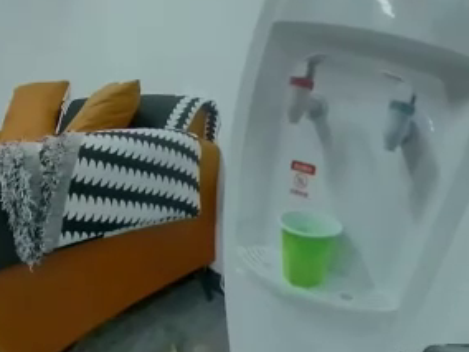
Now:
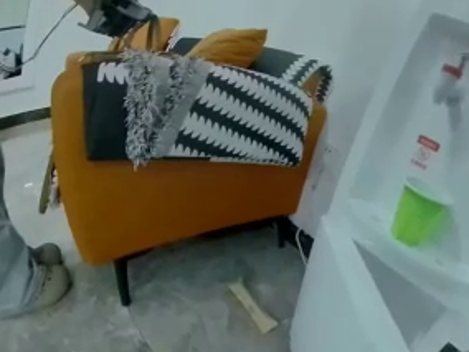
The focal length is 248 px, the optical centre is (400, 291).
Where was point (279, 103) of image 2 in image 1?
[162, 156]
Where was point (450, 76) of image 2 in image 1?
[299, 89]
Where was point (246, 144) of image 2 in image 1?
[136, 209]
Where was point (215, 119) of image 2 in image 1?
[97, 194]
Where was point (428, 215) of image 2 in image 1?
[315, 252]
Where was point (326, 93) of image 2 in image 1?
[214, 130]
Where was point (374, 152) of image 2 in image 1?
[248, 193]
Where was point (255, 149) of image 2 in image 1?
[146, 212]
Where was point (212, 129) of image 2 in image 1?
[96, 205]
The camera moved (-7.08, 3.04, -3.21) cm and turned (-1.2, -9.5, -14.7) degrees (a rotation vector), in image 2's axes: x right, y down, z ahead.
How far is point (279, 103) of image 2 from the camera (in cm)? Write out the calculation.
Same point in image 1: (162, 156)
Lens distortion: too large to triangulate
Depth by eye ≈ 48.1 cm
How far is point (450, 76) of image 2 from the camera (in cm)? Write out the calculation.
Same point in image 1: (299, 89)
Lens distortion: too large to triangulate
Depth by eye ≈ 23.6 cm
